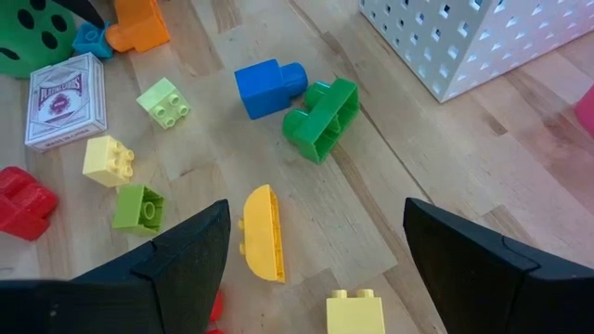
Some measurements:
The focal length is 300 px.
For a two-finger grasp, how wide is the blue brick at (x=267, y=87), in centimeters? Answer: Just about 5.9 cm.
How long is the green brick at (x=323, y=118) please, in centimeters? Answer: Best guess, 6.7 cm.
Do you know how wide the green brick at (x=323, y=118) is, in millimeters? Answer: Roughly 40 mm.
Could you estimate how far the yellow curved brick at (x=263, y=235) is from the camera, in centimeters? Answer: The depth is 19.7 cm.
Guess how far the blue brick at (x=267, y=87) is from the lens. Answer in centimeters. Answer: 24.7 cm from the camera.
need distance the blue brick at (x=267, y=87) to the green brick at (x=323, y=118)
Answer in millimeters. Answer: Straight line: 56 mm.
